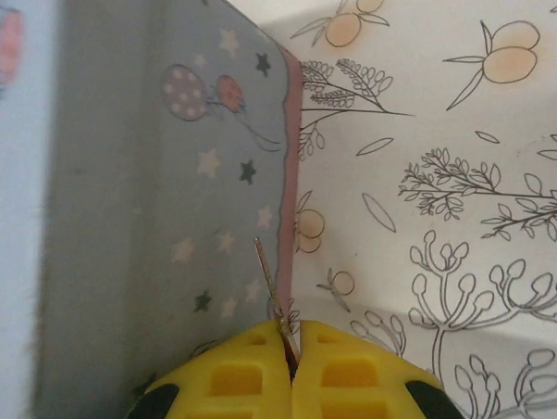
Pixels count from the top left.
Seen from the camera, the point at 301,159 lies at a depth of 0.115 m.
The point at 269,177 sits 0.104 m from the camera.
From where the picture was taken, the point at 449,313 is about 0.089 m away.
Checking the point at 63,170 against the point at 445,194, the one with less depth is the point at 63,170.
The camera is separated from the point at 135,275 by 0.067 m.
